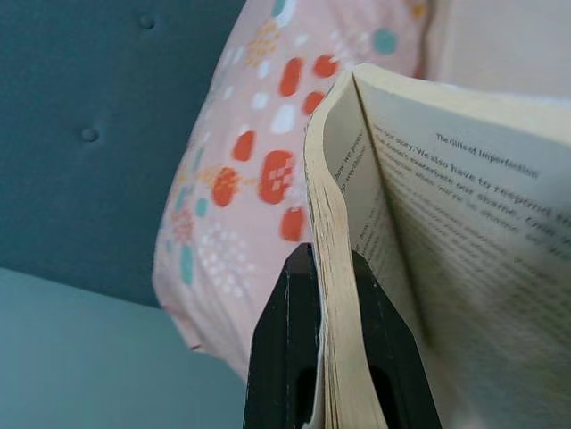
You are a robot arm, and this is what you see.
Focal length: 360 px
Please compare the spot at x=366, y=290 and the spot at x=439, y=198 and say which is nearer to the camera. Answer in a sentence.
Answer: The nearer to the camera, of the spot at x=366, y=290 and the spot at x=439, y=198, is the spot at x=366, y=290.
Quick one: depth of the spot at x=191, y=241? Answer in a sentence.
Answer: The range from the camera to the spot at x=191, y=241 is 11.8 inches.
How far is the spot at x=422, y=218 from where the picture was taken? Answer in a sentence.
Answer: Seen from the camera, the spot at x=422, y=218 lies at a depth of 4.8 inches.
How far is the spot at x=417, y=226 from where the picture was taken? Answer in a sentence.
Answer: Measured from the camera, the spot at x=417, y=226 is 5.1 inches away.
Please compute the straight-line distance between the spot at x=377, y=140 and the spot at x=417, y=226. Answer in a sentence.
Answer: The spot at x=417, y=226 lies at a distance from the spot at x=377, y=140 of about 1.3 inches.
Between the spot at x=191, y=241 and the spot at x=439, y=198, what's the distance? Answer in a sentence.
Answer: The estimated distance from the spot at x=439, y=198 to the spot at x=191, y=241 is 9.1 inches.
